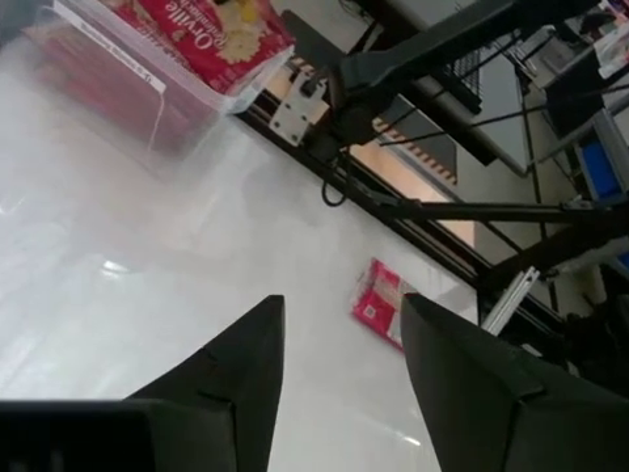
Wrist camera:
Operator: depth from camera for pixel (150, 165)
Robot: 469 millimetres
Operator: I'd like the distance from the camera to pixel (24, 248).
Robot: 354 millimetres
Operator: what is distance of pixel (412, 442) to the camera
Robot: 486 millimetres
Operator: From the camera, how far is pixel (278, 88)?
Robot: 657 millimetres
